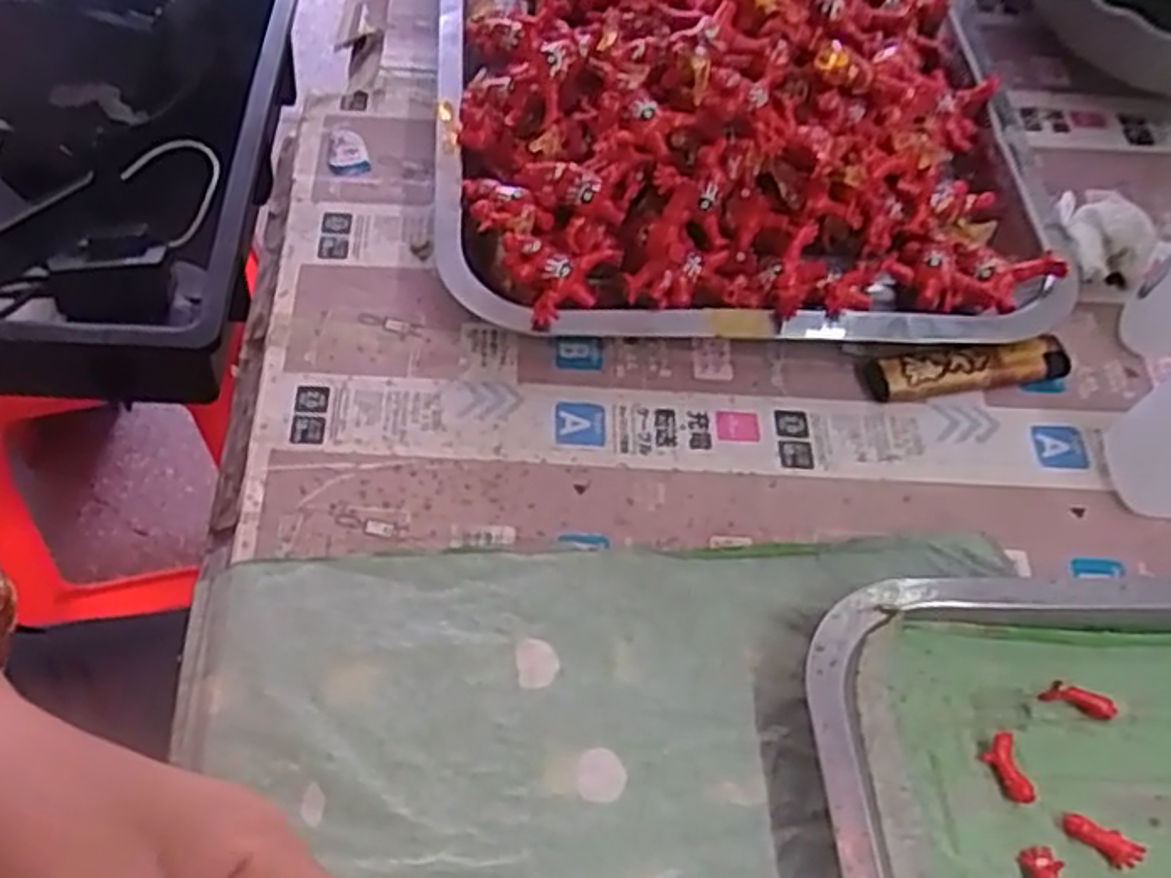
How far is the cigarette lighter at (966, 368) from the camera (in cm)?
40.1
